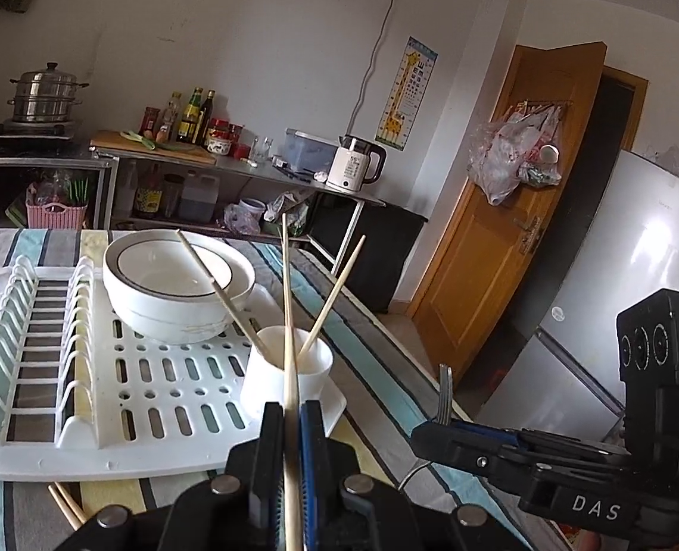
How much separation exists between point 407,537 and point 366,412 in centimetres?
31.7

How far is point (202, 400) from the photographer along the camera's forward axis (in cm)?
28.3

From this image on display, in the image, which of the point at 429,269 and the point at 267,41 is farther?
the point at 429,269

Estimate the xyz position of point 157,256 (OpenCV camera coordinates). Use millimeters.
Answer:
(-193, -24, 358)

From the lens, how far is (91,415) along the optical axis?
208mm

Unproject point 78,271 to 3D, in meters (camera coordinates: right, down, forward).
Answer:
(-0.290, -0.013, 0.336)

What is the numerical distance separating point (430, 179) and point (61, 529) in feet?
7.442

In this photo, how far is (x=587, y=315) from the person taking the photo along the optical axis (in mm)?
1059

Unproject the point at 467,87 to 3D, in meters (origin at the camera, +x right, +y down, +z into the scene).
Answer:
(0.802, -1.144, 1.917)

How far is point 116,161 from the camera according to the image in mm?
973

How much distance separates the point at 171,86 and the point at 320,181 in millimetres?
780

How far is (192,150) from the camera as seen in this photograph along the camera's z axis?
46.57 inches

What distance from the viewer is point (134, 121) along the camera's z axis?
50.46 inches

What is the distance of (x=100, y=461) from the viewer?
18.5cm

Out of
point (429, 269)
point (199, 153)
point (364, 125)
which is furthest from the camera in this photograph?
point (429, 269)

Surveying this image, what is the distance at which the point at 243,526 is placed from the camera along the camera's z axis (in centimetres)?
6.4

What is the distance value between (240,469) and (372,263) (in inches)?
80.27

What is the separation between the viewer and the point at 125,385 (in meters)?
0.261

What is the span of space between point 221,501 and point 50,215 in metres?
1.236

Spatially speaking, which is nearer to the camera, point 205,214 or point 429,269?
point 205,214

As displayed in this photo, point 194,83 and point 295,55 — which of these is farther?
point 295,55

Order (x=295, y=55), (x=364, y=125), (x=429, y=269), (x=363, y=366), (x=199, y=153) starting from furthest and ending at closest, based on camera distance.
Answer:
1. (x=429, y=269)
2. (x=364, y=125)
3. (x=295, y=55)
4. (x=199, y=153)
5. (x=363, y=366)

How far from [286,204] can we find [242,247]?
108.7cm
